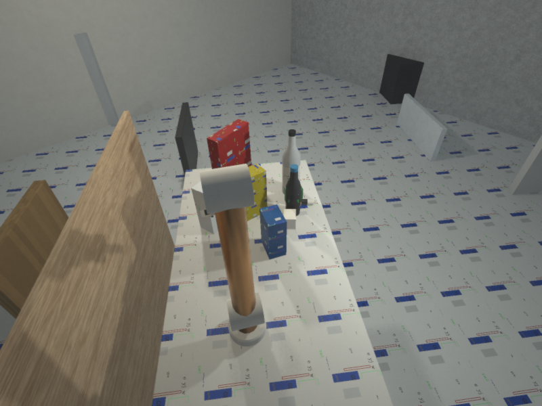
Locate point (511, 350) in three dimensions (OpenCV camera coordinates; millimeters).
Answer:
(1265, 774, 1661)

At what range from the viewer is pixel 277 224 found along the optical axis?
1.03m

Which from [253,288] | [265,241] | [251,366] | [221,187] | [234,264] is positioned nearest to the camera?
[221,187]

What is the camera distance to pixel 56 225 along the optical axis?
6.900 feet

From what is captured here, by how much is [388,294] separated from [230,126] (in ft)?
4.57

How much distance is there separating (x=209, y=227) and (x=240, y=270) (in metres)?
0.53

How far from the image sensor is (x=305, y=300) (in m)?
1.01

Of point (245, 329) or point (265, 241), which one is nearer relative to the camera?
point (245, 329)

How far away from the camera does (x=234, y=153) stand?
1302 mm

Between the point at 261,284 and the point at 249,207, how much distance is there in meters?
0.32

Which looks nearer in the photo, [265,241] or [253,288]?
[253,288]

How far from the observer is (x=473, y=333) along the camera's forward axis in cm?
173.0

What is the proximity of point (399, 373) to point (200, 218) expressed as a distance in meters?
1.27

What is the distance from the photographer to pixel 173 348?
90.8 centimetres

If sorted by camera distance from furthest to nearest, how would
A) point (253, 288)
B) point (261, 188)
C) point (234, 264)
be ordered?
point (261, 188)
point (253, 288)
point (234, 264)

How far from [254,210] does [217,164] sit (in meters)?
0.24

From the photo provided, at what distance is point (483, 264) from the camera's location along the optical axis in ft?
6.81

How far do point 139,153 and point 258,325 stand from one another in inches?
37.95

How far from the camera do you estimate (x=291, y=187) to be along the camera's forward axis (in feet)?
3.96

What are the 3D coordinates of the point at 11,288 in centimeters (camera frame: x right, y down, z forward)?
(-136.5, 45.1, 166.6)

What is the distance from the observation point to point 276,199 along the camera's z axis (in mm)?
1386

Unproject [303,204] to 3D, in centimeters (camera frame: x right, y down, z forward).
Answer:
(13.9, 0.4, 134.0)
